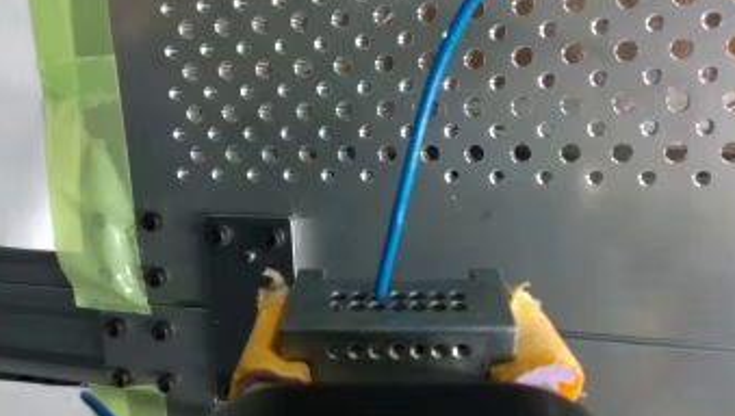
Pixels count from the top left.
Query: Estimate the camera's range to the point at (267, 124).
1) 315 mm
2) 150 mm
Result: 1
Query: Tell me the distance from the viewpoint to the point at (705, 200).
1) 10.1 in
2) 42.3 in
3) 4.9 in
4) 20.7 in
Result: 1
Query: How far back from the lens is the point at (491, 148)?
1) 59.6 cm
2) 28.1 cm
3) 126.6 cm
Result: 2
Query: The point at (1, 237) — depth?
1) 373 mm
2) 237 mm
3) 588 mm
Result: 1
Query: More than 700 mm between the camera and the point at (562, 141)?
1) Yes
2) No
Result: 2
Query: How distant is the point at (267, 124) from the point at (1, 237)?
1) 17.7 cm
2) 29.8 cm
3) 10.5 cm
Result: 1
